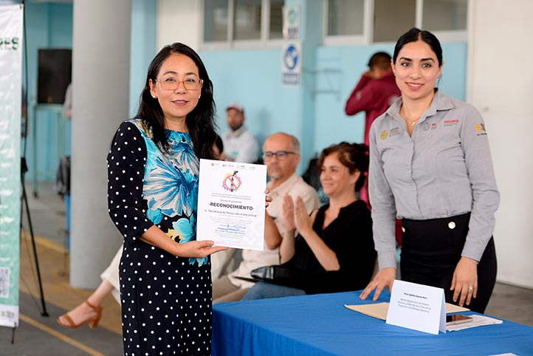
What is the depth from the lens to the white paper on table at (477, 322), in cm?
245.9
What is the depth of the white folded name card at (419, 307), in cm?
236.3
